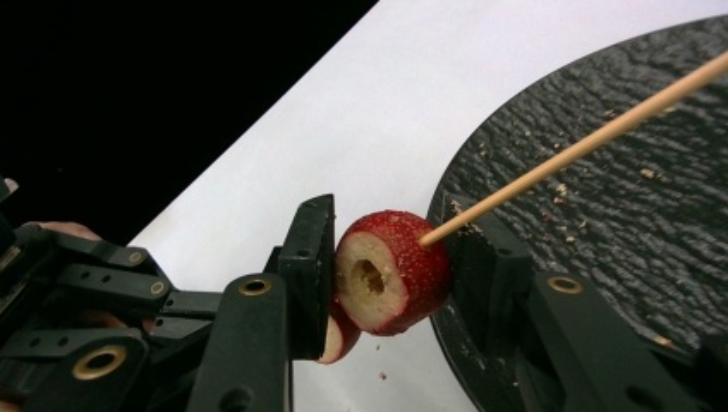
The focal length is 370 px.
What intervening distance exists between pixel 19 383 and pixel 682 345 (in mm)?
220

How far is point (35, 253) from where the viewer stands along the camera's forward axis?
15.8 cm

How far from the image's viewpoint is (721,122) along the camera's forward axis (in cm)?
15.0

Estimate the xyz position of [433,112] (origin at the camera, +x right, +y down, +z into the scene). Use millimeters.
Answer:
(53, -70, 280)

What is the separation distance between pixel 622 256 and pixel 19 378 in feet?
0.731

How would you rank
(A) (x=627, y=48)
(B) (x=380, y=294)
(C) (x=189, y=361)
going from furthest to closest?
(A) (x=627, y=48), (B) (x=380, y=294), (C) (x=189, y=361)

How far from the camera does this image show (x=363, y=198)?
0.863 ft

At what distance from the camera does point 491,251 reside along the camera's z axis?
0.237ft

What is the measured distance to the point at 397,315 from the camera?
8.3cm

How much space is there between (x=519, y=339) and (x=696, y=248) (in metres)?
0.108

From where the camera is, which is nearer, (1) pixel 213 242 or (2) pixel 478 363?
(2) pixel 478 363

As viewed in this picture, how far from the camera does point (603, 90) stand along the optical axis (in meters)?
0.184

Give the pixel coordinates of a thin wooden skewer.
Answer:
[570,153]

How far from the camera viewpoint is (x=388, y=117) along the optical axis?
30.8 cm

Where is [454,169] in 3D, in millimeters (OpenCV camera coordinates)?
(48, -20, 199)

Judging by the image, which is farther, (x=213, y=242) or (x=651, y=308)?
(x=213, y=242)

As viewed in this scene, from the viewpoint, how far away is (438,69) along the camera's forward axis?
312 mm
